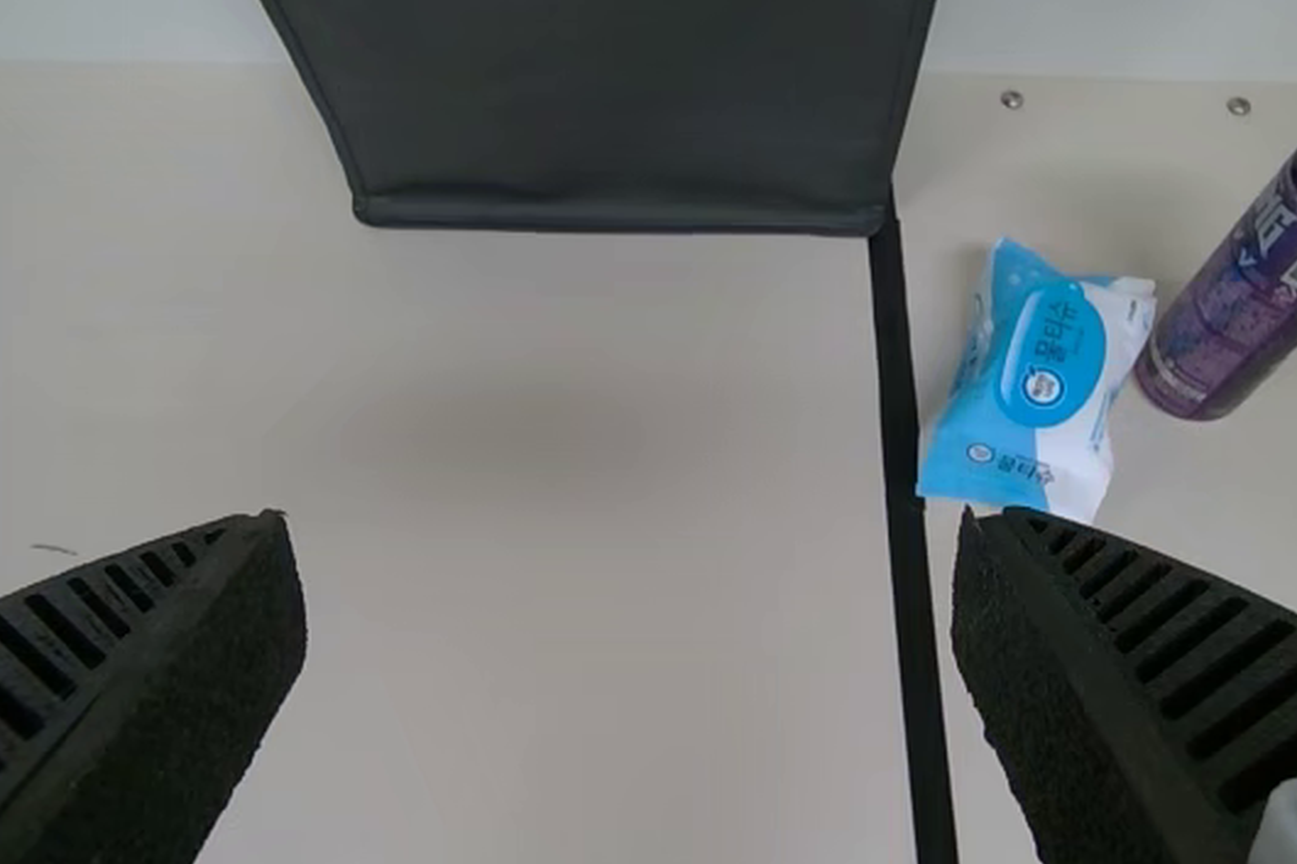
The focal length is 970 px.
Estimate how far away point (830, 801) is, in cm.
41.0
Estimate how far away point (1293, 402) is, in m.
0.50
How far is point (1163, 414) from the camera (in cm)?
49.4
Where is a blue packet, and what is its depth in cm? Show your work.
Position in the image: (1021, 439)
Endpoints: (963, 367), (1108, 409)
Span in the image = √((1108 - 963)² + (409 - 367)²) = 151 px
Actual span ≈ 6.9 cm
Distance = focal length · actual span / span in the image = 970 · 6.9 / 151 = 44.3 cm
